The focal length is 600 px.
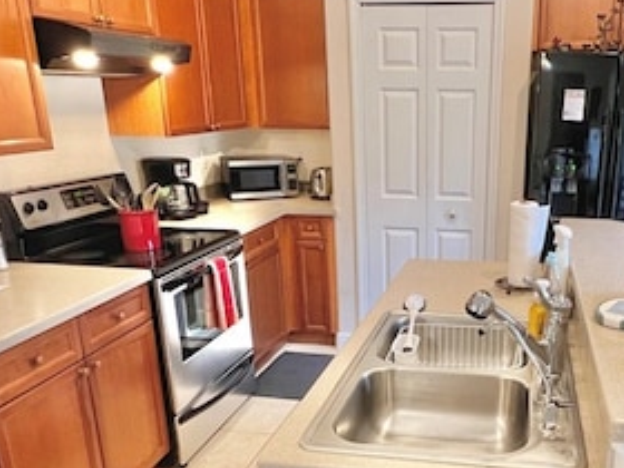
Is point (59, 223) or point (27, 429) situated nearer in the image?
point (27, 429)

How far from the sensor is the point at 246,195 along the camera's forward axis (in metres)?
4.15

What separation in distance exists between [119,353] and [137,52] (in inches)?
50.7

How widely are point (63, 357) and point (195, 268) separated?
79 centimetres

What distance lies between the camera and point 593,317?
4.14 ft

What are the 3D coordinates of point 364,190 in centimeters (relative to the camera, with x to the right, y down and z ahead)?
(36, -26, 378)

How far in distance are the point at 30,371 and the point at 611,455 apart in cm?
179

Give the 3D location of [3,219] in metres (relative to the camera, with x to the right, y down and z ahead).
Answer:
(-1.21, -0.04, 2.82)

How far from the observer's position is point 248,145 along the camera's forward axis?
455 centimetres

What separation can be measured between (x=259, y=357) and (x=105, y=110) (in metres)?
1.56

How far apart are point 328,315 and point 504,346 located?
240 centimetres

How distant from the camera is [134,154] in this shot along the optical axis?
368cm

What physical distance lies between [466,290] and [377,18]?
84.2 inches

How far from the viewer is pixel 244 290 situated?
3304 millimetres

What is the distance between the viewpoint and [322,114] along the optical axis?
406 centimetres

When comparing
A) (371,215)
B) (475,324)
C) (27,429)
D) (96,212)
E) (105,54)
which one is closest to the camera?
(475,324)

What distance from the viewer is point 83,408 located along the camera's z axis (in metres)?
2.31

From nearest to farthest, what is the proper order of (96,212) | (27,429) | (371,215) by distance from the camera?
(27,429)
(96,212)
(371,215)

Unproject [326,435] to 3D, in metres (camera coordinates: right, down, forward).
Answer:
(0.04, 0.42, 1.23)

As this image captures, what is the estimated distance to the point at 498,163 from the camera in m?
3.50

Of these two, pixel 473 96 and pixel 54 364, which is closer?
pixel 54 364

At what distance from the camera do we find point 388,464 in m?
1.09

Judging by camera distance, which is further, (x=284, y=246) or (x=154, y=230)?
(x=284, y=246)
